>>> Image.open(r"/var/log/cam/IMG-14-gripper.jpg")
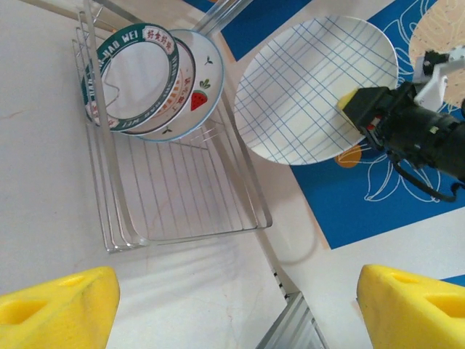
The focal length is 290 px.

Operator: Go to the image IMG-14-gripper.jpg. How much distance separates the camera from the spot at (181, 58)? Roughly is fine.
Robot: Approx. 42 centimetres
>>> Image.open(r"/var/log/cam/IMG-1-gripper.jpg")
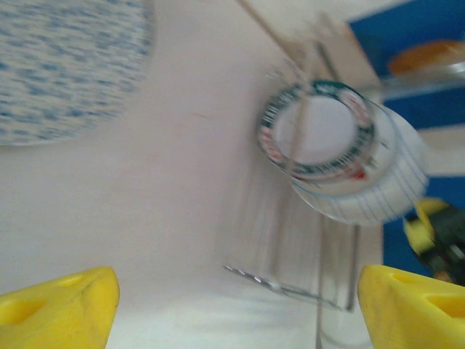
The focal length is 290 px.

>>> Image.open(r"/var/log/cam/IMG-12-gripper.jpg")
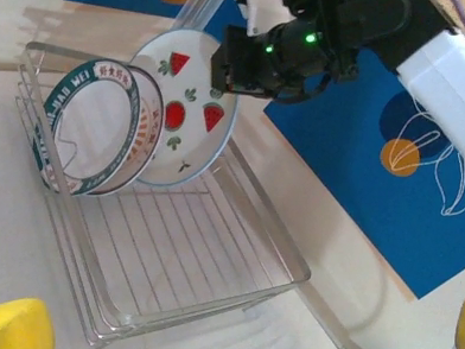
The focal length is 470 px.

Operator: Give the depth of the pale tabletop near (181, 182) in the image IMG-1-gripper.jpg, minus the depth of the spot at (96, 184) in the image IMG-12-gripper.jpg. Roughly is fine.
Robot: -19 centimetres
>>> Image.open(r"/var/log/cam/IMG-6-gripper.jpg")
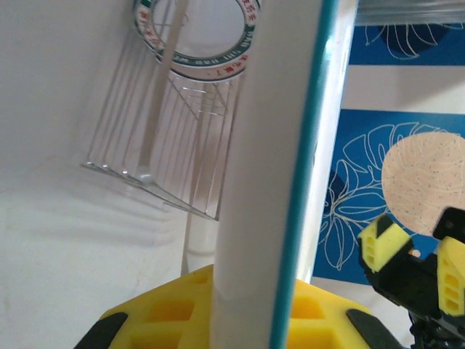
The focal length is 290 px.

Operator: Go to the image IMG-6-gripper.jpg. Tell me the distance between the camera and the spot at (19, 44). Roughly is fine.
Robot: Approx. 26 centimetres
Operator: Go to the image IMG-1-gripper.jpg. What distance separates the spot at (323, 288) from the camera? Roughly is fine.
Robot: Approx. 75 centimetres
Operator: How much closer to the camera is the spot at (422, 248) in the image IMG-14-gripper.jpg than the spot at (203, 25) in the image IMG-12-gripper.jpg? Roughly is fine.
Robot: 32 centimetres
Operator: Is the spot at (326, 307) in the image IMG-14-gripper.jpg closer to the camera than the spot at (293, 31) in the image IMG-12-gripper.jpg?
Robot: Nope
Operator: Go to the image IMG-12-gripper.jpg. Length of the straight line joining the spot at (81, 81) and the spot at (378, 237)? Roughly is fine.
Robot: Approx. 52 centimetres
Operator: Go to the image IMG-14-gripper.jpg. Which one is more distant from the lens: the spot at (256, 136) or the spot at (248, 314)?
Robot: The spot at (248, 314)
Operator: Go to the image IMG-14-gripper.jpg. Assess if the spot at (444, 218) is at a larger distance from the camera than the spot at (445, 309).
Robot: Yep
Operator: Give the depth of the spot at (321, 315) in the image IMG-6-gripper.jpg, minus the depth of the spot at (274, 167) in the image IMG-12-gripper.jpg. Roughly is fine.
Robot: -80 centimetres
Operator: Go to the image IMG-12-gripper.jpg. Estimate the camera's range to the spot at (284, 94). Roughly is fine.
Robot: Approx. 48 centimetres
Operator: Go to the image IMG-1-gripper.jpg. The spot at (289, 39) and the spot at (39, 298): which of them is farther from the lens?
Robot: The spot at (289, 39)
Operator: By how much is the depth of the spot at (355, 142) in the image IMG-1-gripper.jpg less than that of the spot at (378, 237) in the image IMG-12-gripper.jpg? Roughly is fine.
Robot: 34 centimetres
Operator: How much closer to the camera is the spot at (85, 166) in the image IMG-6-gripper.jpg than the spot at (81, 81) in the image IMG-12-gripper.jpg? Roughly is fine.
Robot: 26 centimetres
